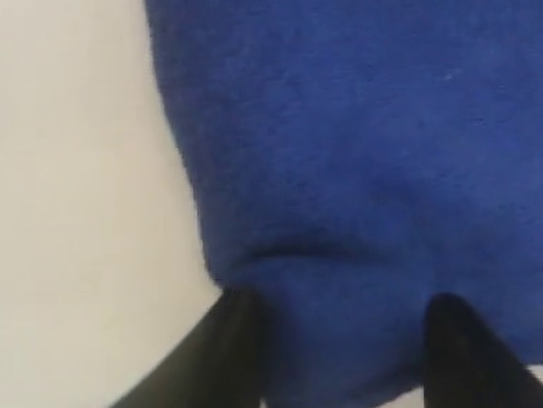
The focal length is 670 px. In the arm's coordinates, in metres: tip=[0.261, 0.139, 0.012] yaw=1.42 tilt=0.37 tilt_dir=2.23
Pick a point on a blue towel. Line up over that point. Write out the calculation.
Blue towel: pixel (490, 84)
Where the gripper would land: (335, 342)
Error right in the picture: about 0.030 m
Error up in the picture: about 0.047 m
Picture right, in the arm's axes = (cos(yaw), sin(yaw)) = (cos(1.42), sin(1.42)) = (0.150, 0.989)
Picture up, in the arm's axes = (-sin(yaw), cos(yaw)) = (-0.989, 0.150)
Move = error right * picture right + error up * picture up = 0.030 * (0.150, 0.989) + 0.047 * (-0.989, 0.150) = (-0.042, 0.037) m
Goal = tip + move = (0.261, 0.139) + (-0.042, 0.037) = (0.219, 0.176) m
Length of the move = sqrt((-0.042)^2 + 0.037^2) = 0.056 m
Lined up to begin with (within 0.02 m)? 0.056 >= 0.02, so no
